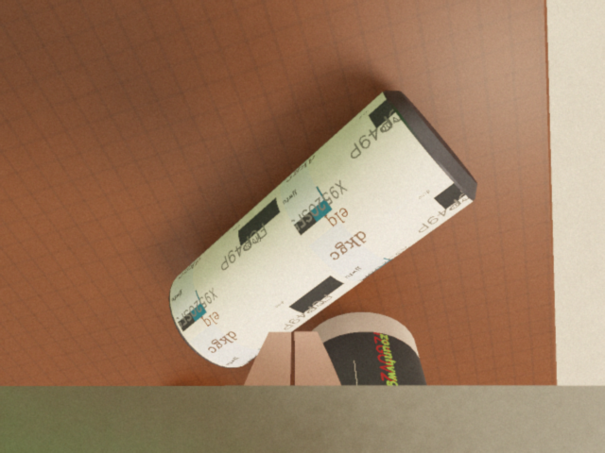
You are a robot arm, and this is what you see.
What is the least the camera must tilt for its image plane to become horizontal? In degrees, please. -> 32
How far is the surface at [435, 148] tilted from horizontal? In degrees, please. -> 47
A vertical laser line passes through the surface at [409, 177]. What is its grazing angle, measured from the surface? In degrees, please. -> 73
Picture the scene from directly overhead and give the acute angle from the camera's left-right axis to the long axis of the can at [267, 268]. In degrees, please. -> 44
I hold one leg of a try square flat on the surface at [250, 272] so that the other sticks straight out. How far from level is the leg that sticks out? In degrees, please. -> 52
